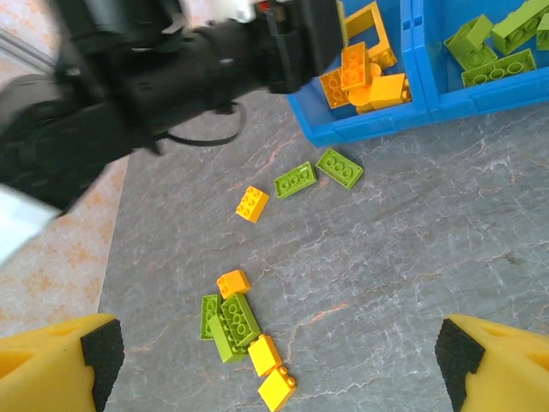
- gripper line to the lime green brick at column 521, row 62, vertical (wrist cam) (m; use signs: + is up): +0.053
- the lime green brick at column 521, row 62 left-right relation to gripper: right
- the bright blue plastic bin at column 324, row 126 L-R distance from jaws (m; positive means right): +0.059
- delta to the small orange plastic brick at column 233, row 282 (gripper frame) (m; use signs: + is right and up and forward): (-0.064, -0.241, +0.314)
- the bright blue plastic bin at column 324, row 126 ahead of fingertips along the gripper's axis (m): 0.361
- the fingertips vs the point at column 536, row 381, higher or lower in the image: higher
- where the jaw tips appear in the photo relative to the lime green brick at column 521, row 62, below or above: below
